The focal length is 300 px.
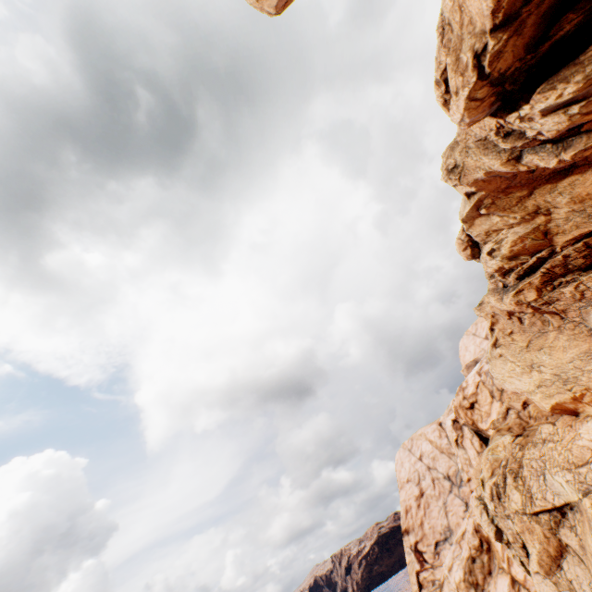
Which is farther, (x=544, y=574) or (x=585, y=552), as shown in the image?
(x=544, y=574)

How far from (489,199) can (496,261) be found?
7456mm

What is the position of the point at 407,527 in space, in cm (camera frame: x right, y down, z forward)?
(2904, 6037, 7712)

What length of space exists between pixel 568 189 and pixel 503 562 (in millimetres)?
53470

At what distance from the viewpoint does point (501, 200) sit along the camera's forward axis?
79.2ft

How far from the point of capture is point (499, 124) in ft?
52.6

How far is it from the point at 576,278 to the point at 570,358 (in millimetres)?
10399

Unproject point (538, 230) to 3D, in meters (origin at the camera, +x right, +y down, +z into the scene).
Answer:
(20.46, -5.49, 24.94)

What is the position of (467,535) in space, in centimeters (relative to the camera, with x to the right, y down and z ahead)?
(2918, 4067, 5034)

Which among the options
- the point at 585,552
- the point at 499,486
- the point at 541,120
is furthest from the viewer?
the point at 499,486

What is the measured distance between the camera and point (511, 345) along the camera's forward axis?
1480 inches

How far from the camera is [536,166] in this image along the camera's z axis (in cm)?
1786

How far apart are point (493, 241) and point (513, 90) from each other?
1810 centimetres

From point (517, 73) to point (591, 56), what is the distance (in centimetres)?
234

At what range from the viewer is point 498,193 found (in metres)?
23.8

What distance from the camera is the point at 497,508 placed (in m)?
37.2

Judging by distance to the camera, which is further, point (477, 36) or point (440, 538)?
point (440, 538)

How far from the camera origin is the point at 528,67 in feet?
39.9

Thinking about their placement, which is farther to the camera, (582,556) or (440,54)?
(582,556)

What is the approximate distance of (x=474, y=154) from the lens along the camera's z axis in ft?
67.5

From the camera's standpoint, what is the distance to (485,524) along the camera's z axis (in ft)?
129

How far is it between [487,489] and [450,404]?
4133 centimetres

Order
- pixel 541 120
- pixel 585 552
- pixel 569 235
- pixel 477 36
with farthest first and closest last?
pixel 585 552 → pixel 569 235 → pixel 541 120 → pixel 477 36
